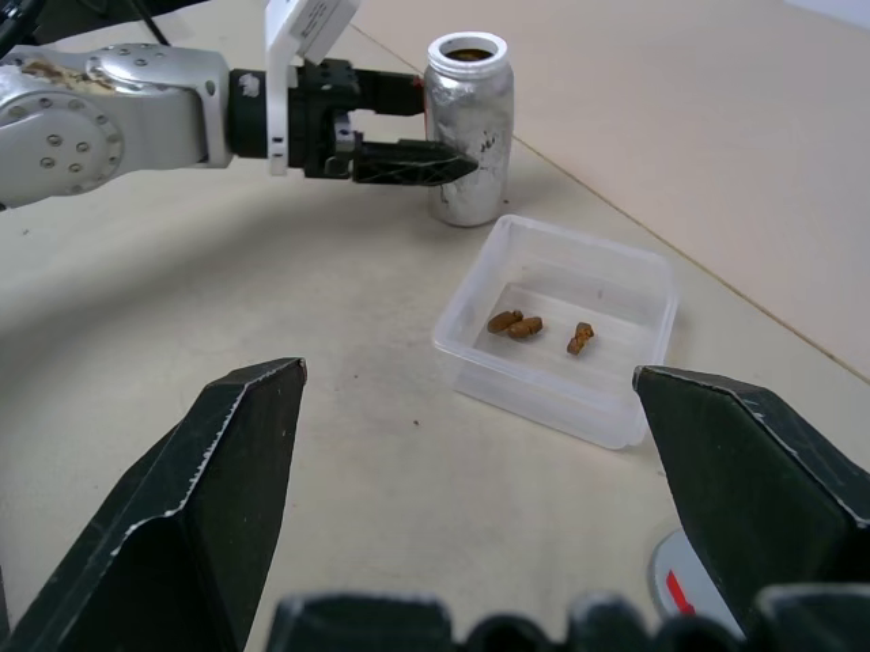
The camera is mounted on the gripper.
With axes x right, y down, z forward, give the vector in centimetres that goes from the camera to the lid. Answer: (10.2, 10.7, 22.0)
